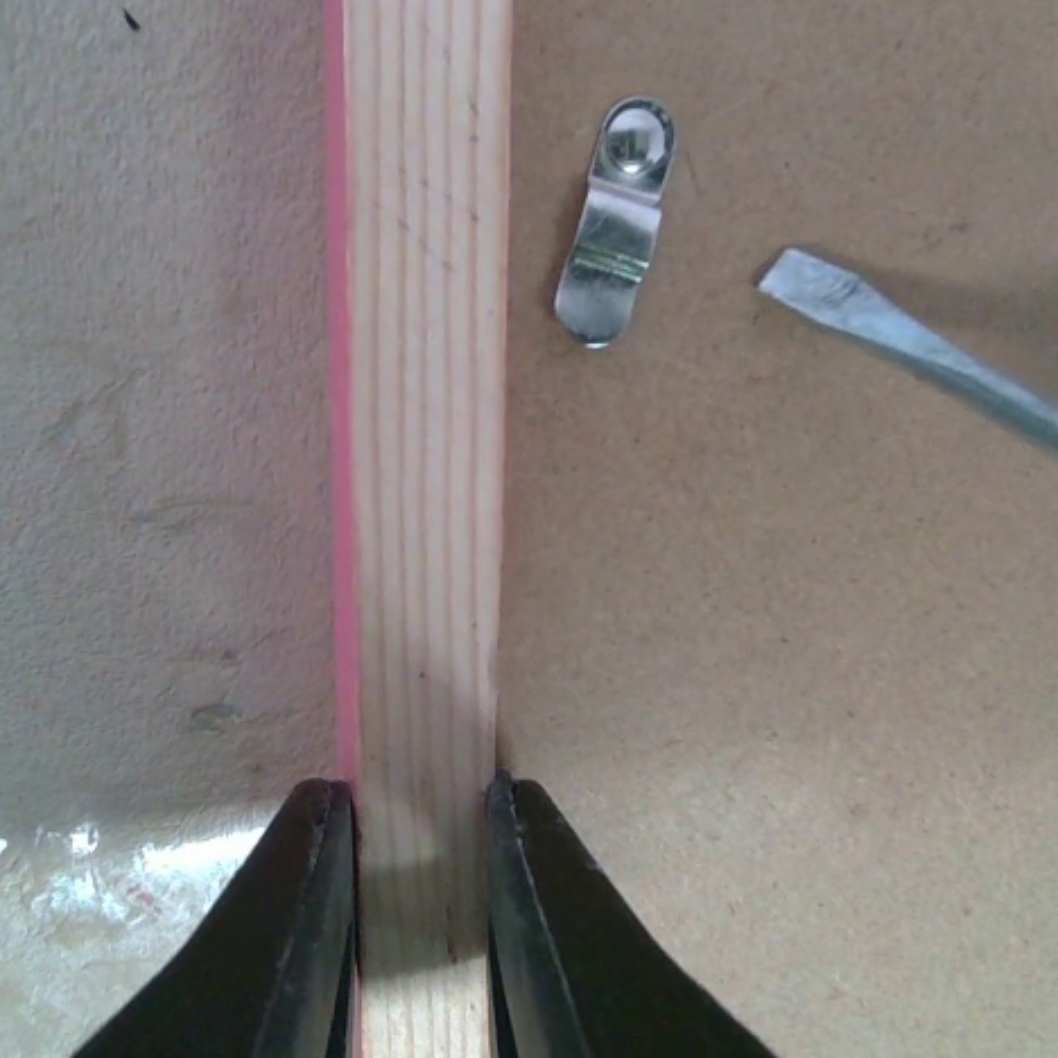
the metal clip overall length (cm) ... 2.4
